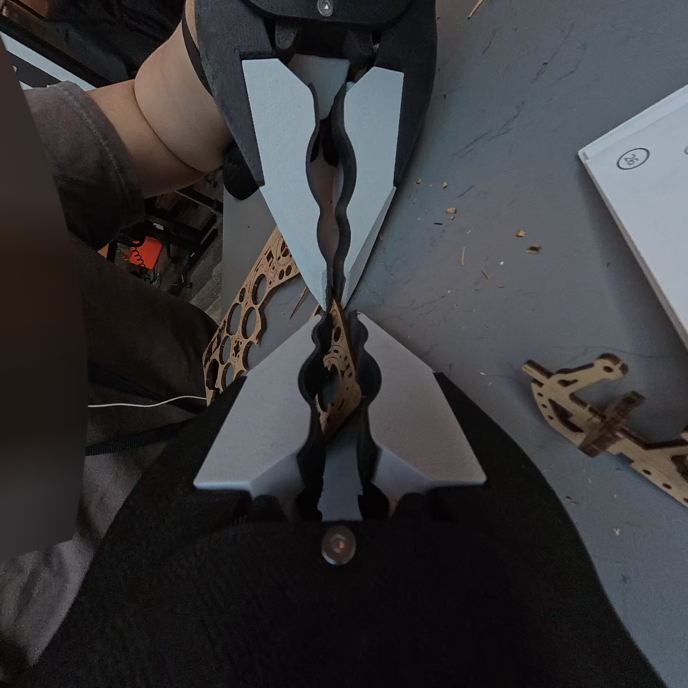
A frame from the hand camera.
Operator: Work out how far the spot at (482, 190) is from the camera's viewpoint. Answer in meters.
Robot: 0.117 m
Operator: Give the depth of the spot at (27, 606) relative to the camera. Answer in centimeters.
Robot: 18.3 cm
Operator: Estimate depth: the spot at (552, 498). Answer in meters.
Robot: 0.061 m
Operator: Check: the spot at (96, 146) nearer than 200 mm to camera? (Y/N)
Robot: N
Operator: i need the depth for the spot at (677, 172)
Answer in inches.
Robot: 3.0 in
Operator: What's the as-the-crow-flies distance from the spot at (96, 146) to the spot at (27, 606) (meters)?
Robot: 0.357 m
